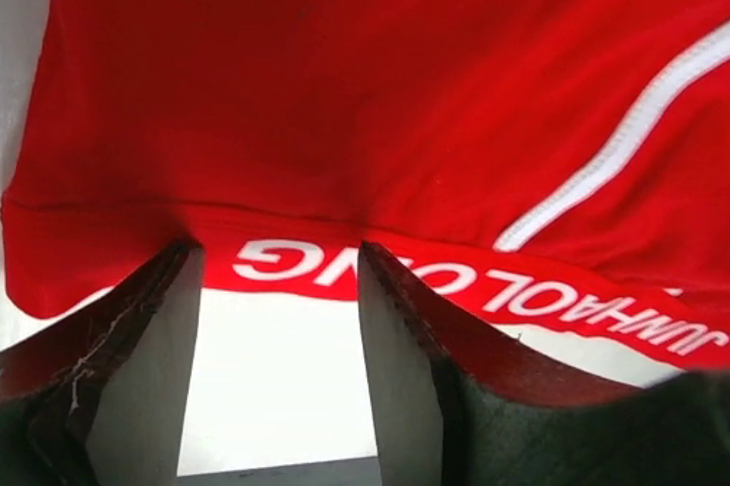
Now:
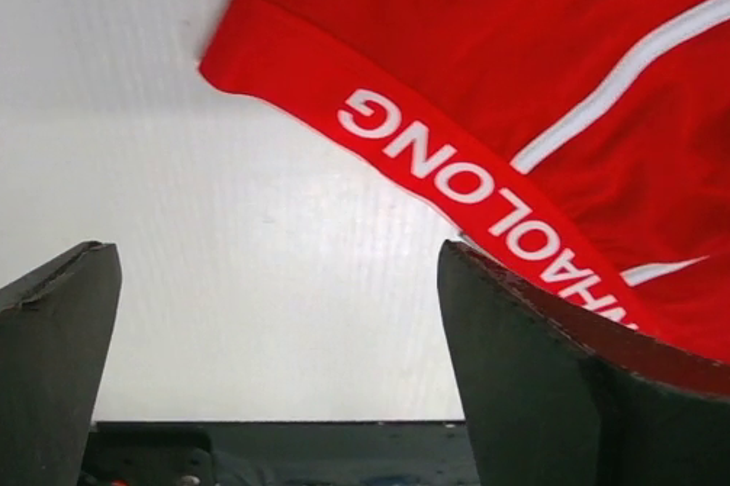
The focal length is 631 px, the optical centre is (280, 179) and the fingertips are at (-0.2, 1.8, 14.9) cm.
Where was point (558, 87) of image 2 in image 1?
[546, 161]
